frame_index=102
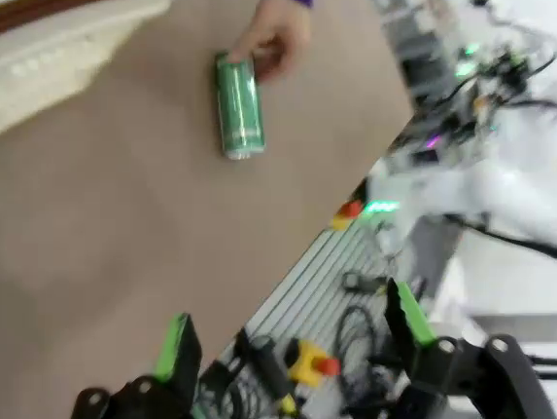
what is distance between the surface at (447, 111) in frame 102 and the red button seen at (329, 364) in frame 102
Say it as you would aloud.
Two hundred twenty centimetres
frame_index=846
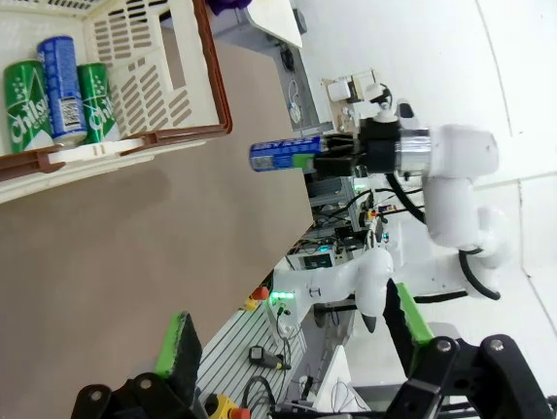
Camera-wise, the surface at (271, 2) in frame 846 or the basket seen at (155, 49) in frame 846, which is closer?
The basket seen at (155, 49) in frame 846
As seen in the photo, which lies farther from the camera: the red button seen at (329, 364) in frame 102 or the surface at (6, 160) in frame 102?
The red button seen at (329, 364) in frame 102
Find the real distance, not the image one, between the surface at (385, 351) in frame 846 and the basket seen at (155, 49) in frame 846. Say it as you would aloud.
Three hundred ninety-two centimetres
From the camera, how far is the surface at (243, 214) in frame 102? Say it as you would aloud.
Forty-five centimetres
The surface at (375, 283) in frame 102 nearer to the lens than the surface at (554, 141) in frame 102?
Yes
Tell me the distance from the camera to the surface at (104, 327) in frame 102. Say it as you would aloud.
Thirty-one centimetres
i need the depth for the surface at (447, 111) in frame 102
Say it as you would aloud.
Two hundred twenty-five centimetres
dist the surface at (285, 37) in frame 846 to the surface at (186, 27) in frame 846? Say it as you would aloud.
One hundred nine centimetres
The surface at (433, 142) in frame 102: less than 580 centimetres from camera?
Yes
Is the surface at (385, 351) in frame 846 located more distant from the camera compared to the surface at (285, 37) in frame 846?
Yes
